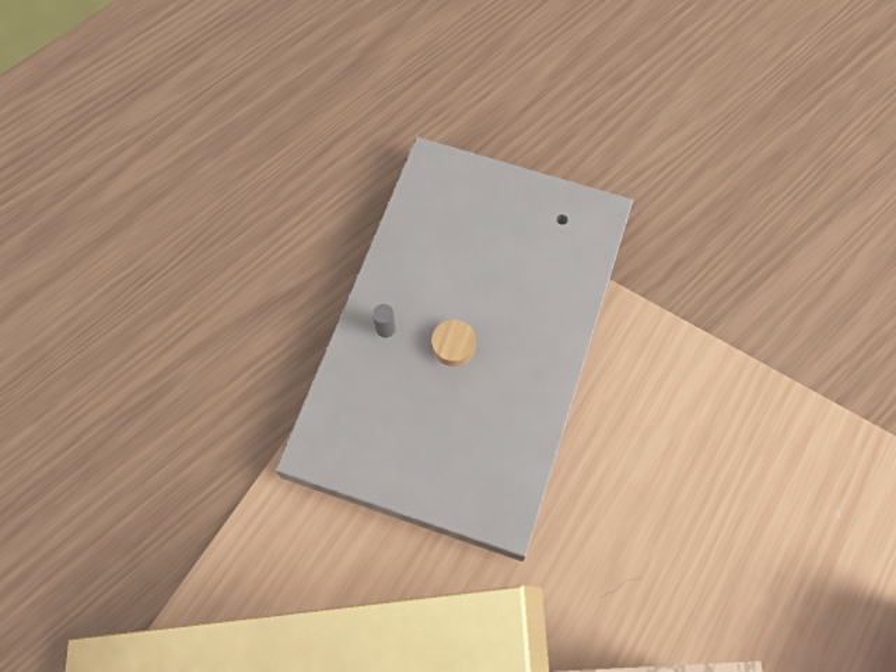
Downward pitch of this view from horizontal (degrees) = 68
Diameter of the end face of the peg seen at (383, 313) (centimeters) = 0.8
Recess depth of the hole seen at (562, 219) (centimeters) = 0.7
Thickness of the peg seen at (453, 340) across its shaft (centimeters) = 1.7
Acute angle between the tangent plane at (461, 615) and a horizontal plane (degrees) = 34
